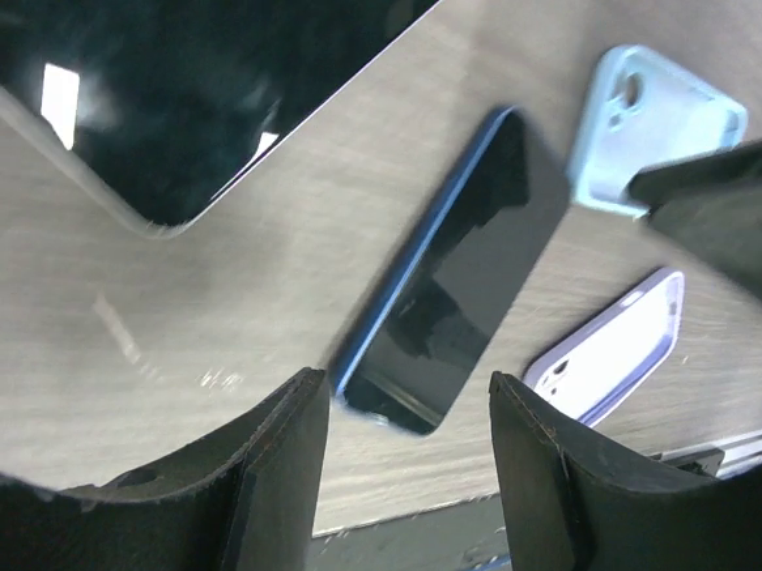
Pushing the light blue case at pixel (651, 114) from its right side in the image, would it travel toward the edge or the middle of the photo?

the middle

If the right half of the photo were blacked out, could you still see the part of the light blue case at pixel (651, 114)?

no

